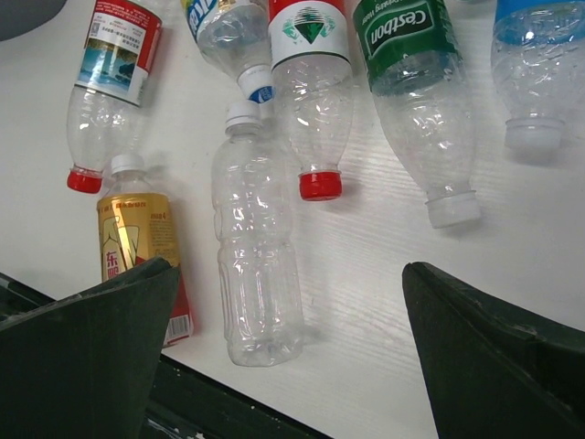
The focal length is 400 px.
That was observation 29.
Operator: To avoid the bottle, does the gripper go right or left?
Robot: Left.
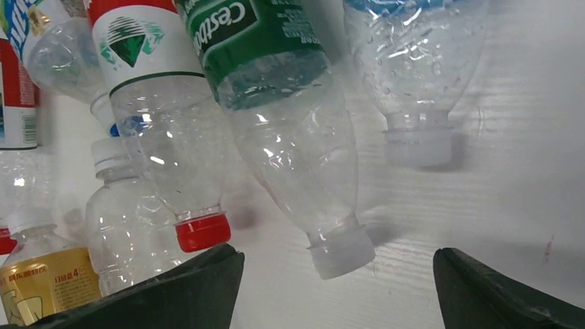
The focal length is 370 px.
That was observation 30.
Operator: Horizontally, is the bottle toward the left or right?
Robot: Right.
